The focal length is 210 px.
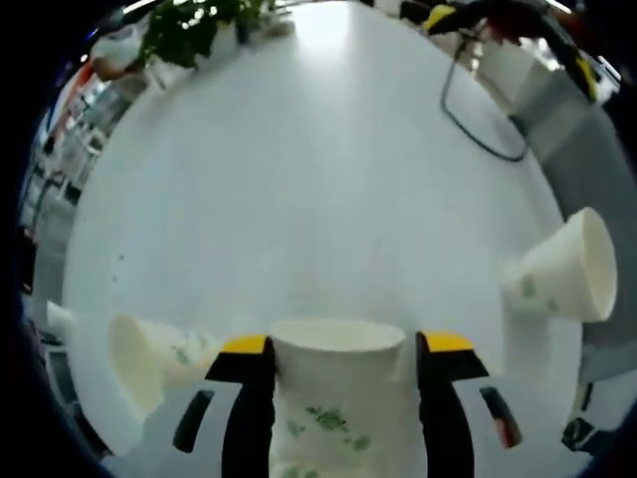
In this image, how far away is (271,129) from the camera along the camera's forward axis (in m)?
0.204

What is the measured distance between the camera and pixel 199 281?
154mm

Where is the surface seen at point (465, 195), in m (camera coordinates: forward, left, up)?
(0.166, -0.114, 0.045)

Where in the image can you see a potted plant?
(189, 30)

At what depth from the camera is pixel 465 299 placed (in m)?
0.139

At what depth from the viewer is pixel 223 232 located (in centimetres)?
16.7

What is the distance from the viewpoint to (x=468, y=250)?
151mm

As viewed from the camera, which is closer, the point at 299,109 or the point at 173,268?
the point at 173,268

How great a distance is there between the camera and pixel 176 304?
148 mm

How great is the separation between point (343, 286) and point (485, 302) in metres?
0.115

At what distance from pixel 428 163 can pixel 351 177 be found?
0.076m

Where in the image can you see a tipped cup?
(149, 358)

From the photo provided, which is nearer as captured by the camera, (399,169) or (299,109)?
(399,169)

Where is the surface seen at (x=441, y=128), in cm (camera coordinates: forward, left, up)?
(19.4, -11.4, 13.1)

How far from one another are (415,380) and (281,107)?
0.313 meters

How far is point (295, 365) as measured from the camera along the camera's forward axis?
7.6cm

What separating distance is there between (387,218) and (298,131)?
13.3 centimetres

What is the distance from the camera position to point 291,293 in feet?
0.486

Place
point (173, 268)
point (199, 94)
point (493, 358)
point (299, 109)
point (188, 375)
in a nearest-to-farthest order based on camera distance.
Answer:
point (188, 375) < point (493, 358) < point (173, 268) < point (299, 109) < point (199, 94)

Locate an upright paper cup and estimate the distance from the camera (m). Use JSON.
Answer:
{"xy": [338, 398], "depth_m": 0.068}
